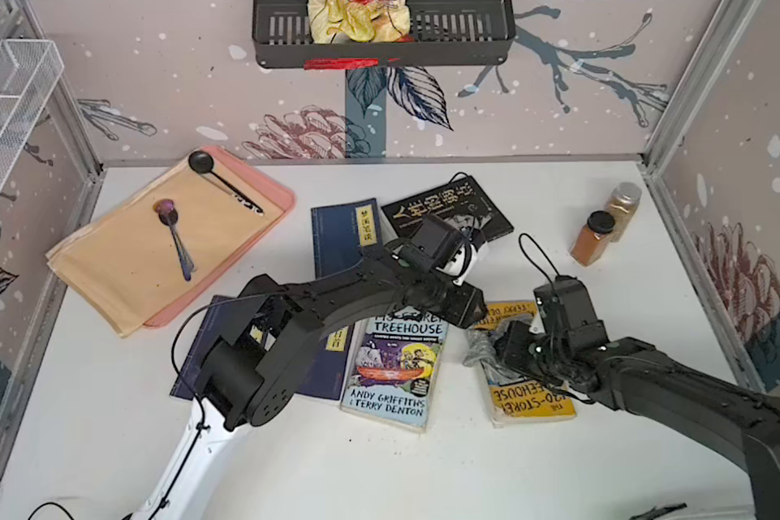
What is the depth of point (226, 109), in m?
1.202
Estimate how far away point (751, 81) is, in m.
0.986
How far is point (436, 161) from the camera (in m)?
1.264
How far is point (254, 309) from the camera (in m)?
0.590
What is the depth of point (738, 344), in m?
1.019
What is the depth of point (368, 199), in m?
1.145
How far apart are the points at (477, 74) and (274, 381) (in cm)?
79.8
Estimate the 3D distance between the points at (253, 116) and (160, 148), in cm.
21.5
